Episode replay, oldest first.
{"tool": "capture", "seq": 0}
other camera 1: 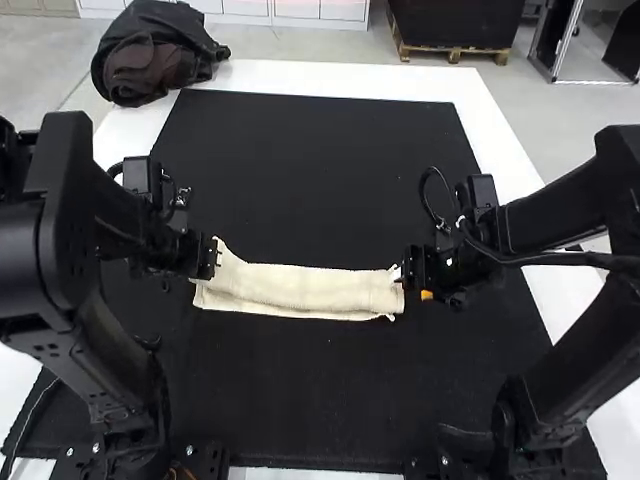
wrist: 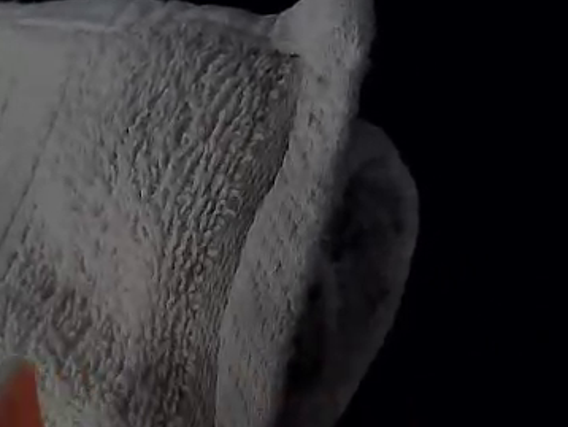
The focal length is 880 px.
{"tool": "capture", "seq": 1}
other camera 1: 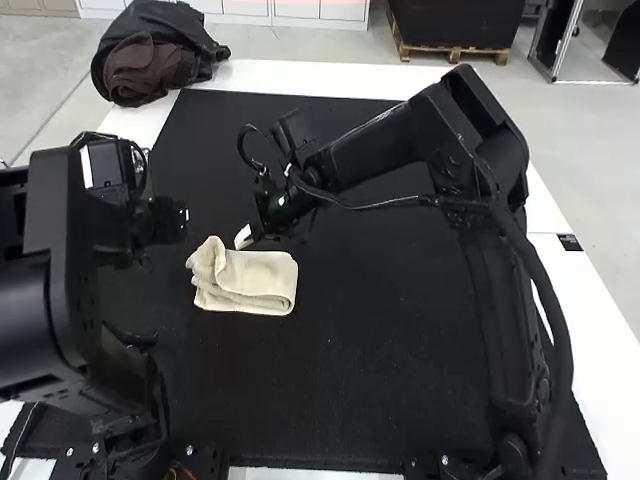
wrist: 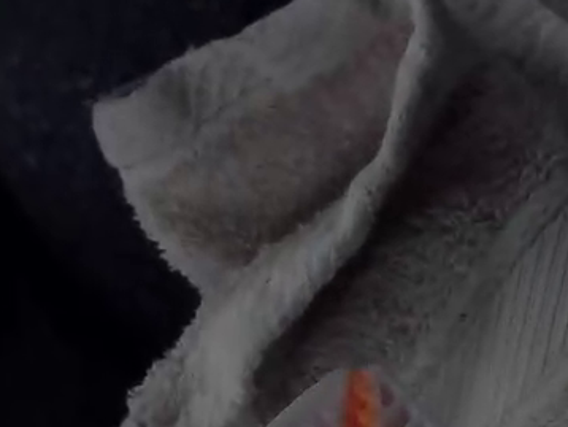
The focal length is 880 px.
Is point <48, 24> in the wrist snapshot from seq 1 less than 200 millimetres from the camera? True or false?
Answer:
False.
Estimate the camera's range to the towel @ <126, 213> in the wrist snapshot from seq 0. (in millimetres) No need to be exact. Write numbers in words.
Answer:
One hundred forty-four millimetres.
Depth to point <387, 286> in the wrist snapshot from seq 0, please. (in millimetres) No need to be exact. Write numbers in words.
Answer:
One hundred forty-five millimetres.
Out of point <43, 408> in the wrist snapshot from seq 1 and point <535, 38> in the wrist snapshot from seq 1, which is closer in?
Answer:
Point <535, 38> in the wrist snapshot from seq 1.
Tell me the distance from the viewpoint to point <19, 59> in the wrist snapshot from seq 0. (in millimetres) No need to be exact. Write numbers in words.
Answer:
One hundred sixty-seven millimetres.
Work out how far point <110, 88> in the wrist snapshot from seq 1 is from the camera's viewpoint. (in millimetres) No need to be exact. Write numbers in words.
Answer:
Three hundred two millimetres.
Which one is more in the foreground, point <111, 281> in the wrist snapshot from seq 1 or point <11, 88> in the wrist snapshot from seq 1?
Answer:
Point <111, 281> in the wrist snapshot from seq 1.
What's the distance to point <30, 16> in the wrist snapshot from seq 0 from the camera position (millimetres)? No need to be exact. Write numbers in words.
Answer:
One hundred sixty-nine millimetres.
